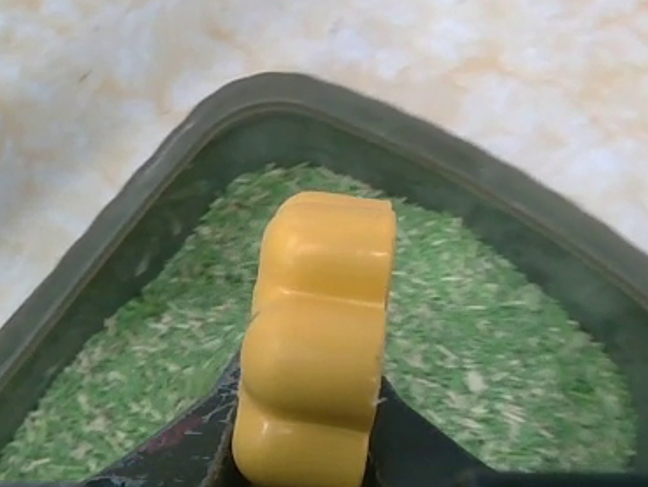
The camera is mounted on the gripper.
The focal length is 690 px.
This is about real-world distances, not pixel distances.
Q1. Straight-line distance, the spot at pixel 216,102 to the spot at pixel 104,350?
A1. About 12.8cm.

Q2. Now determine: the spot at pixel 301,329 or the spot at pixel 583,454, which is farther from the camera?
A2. The spot at pixel 583,454.

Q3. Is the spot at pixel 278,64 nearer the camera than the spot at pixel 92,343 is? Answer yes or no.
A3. No.

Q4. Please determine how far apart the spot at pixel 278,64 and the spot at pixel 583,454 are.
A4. About 26.4cm.

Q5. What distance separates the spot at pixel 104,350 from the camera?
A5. About 31.2cm.

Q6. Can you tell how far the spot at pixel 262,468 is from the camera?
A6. About 8.5cm.

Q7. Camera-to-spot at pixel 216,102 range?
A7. About 26.2cm.

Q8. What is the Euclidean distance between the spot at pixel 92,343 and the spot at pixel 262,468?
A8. About 24.7cm.

